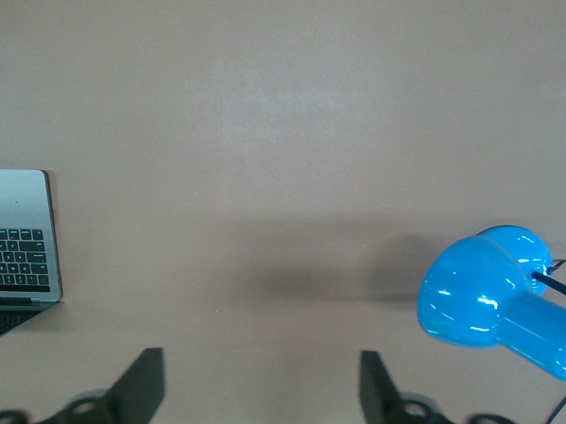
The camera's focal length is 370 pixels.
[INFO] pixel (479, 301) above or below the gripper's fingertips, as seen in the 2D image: above
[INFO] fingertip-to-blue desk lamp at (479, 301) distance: 0.230 m
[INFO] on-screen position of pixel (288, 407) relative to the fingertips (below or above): below
